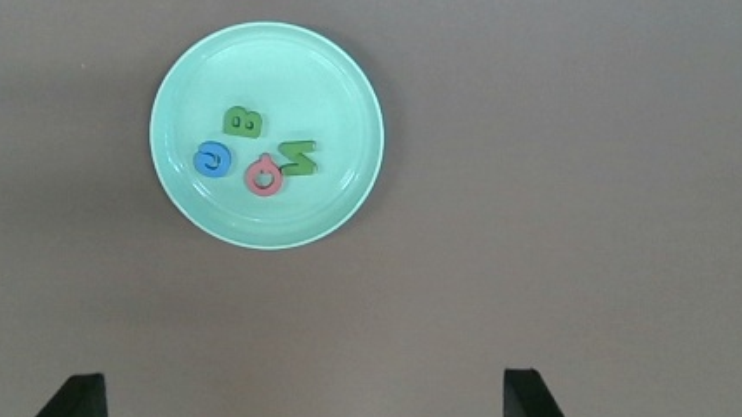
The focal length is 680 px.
1. Figure out if the end effector must move up or down in its own image frame to point at the pale green plate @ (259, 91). Tell me briefly.
Up.
2. Is the pale green plate right of the gripper or left of it? Tell me briefly.
Pretty sure it's left.
3. how far in front of the tool tip is the pale green plate, along the approach
Tell me briefly.
About 430 millimeters along the axis.
